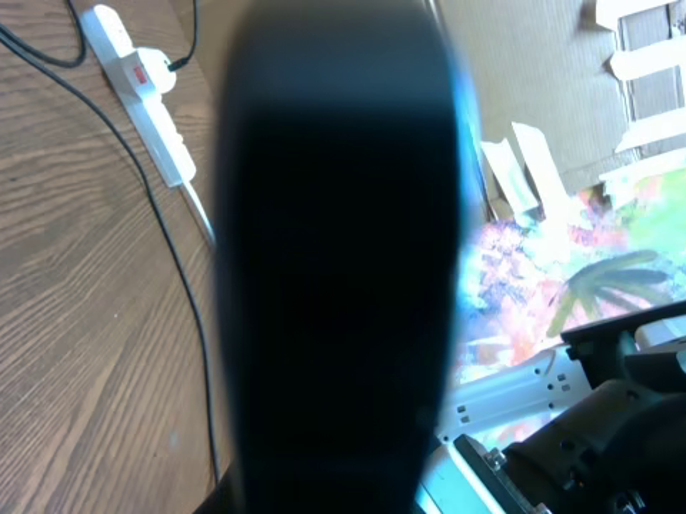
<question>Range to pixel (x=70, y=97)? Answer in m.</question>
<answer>0.412 m</answer>
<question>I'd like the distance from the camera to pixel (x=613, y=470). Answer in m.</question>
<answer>0.203 m</answer>
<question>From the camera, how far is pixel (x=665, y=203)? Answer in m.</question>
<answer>1.046 m</answer>
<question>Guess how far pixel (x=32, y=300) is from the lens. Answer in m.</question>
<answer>0.292 m</answer>
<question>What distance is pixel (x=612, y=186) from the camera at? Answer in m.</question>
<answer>1.028 m</answer>
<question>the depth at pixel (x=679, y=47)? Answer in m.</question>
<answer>0.911 m</answer>
